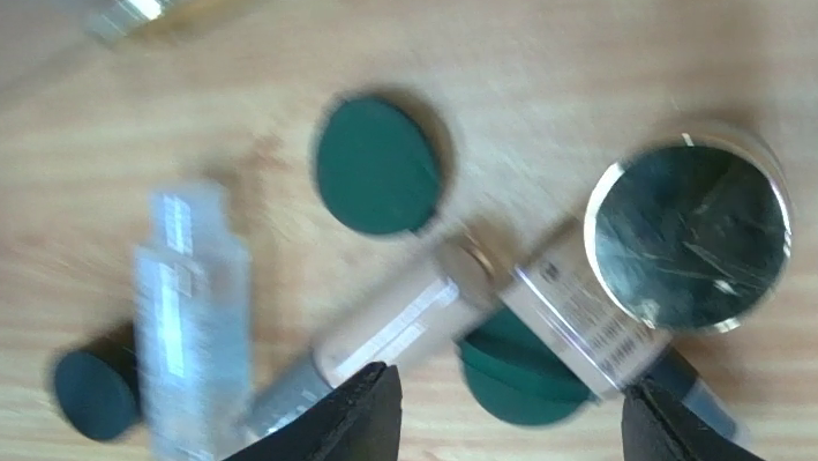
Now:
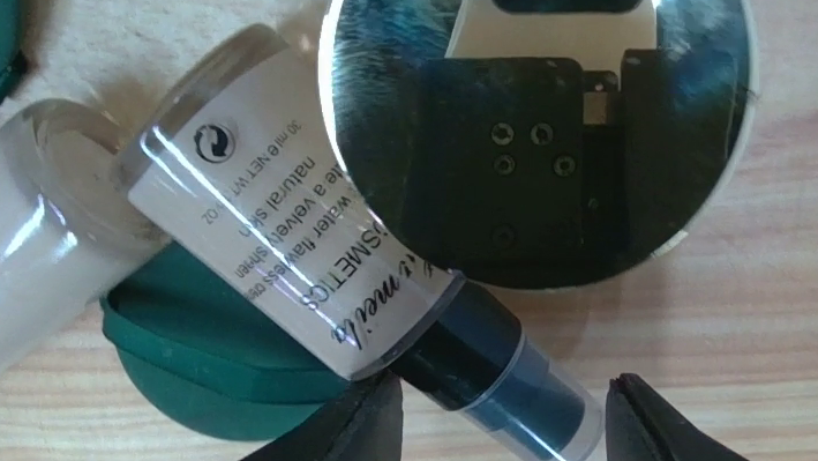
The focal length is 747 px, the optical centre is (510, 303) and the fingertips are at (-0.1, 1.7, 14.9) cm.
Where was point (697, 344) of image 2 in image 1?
[811, 376]
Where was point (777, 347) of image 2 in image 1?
out of view
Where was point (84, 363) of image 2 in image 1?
[441, 376]
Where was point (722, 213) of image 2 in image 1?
out of view
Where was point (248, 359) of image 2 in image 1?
[535, 374]
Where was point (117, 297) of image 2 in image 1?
[470, 338]
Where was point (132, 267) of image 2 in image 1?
[482, 320]
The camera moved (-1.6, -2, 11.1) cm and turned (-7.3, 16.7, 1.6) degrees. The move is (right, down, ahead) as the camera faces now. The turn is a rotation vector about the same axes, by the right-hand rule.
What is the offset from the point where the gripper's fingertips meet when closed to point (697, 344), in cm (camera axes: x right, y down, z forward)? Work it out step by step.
In image 1: (811, 376)
Lens distortion: small
Without the rotation = (811, 376) rotated by (7.3, -16.7, -1.6) degrees = (578, 273)
Disparity in x = 578 − 697 = -119 px
Pixels from centre = 578 − 510 = 68 px
Depth = (focal length × move right − pixels from centre × move ahead) / disparity = (747 × (-1.6) − 68 × 11.1) / (-119) = (-1195.2 − 754.8) / (-119) = -1950 / (-119) = 16.4 cm
Right of the camera = (x − centre x) × depth / focal length = (697 − 510) × 16.4 / 747 = 4.1 cm
Down from the camera = (y − centre y) × depth / focal length = (344 − 303) × 16.4 / 747 = 0.9 cm
Offset = (right, down, depth) − fingertips = (4.1, 0.9, 16.4) − (-0.1, 1.7, 14.9) = (4.2, -0.8, 1.5) cm
Between the fingers? no
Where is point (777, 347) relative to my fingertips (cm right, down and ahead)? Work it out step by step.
In image 1: out of view, so can't triangulate
Depth by eye ≈ 16.3 cm
Right of the camera = (x − centre x) × depth / focal length = (777 − 510) × 16.3 / 747 = 5.8 cm
Down from the camera = (y − centre y) × depth / focal length = (347 − 303) × 16.3 / 747 = 1.0 cm
Offset = (right, down, depth) − fingertips = (5.8, 1.0, 16.3) − (-0.1, 1.7, 14.9) = (5.9, -0.7, 1.4) cm
Between the fingers? no
